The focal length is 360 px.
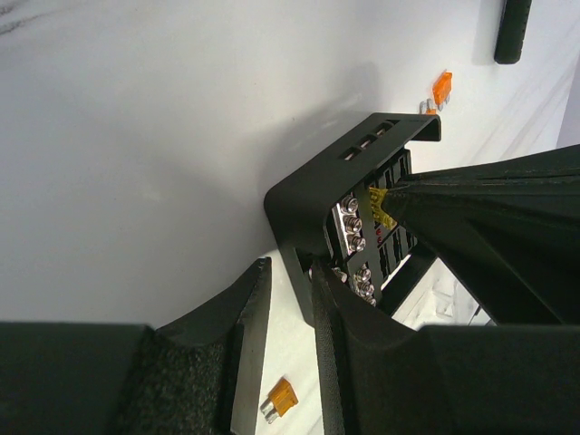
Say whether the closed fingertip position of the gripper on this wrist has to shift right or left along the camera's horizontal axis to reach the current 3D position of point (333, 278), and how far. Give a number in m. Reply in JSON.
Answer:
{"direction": "right", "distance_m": 0.021}

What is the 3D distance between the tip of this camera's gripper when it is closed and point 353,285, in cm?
3.6

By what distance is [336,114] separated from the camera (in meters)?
0.162

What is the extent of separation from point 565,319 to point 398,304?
95 mm

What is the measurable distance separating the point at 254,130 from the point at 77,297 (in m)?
0.080

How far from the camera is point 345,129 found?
169 millimetres

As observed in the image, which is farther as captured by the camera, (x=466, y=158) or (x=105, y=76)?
(x=466, y=158)

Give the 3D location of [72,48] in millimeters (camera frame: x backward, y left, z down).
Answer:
(-87, 54, -42)

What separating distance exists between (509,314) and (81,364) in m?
0.131

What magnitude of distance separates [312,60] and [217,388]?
4.96 inches

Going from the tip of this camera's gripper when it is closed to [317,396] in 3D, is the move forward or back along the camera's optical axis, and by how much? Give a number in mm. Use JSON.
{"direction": "forward", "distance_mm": 64}

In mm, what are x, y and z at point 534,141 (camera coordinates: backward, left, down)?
(-431, -300, -95)

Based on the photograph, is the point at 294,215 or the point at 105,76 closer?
the point at 105,76

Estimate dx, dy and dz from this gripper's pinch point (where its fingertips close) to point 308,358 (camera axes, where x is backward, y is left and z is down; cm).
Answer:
(-4.7, -1.6, 5.9)

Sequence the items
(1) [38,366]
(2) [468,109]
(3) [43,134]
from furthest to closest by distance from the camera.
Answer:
(2) [468,109]
(3) [43,134]
(1) [38,366]

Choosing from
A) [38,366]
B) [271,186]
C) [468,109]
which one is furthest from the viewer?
[468,109]

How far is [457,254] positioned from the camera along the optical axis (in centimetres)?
12.9

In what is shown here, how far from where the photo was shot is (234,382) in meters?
0.076

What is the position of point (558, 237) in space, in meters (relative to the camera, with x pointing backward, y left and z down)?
(-0.096, -0.073, 0.005)

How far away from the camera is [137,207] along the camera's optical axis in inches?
4.28

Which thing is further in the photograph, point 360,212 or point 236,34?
point 360,212

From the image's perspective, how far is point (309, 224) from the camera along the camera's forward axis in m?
0.128

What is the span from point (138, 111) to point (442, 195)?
0.098m

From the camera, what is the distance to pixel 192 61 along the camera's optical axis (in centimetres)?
10.9

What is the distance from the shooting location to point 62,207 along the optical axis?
94 millimetres

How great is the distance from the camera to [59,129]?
0.294 feet
